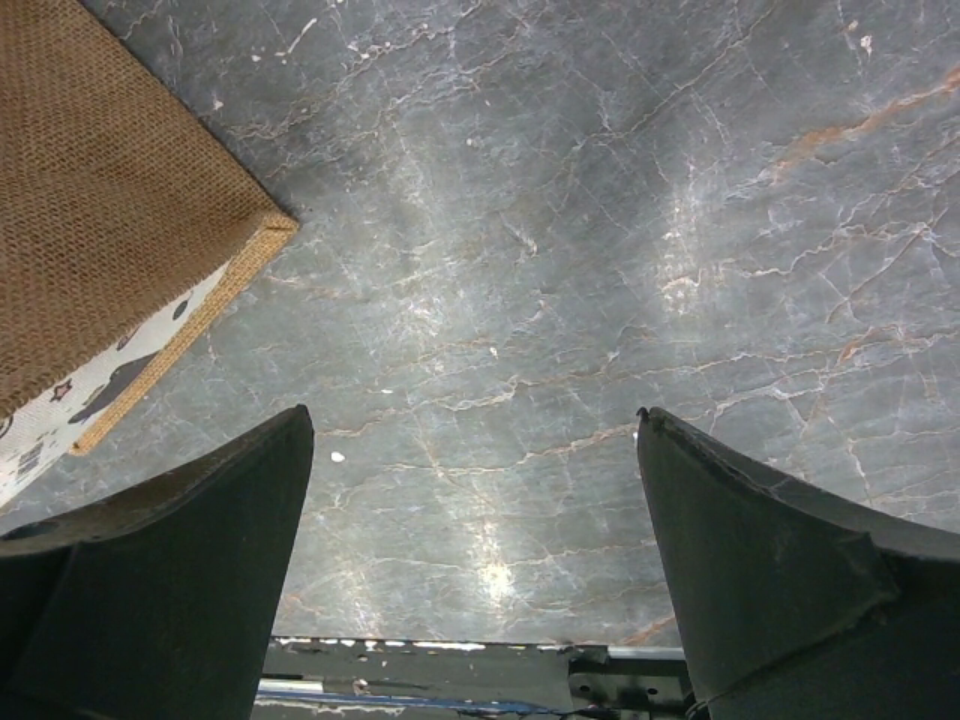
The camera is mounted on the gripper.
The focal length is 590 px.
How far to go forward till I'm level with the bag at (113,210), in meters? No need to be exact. Approximately 0.08 m.
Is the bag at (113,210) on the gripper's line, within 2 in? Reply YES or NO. NO.
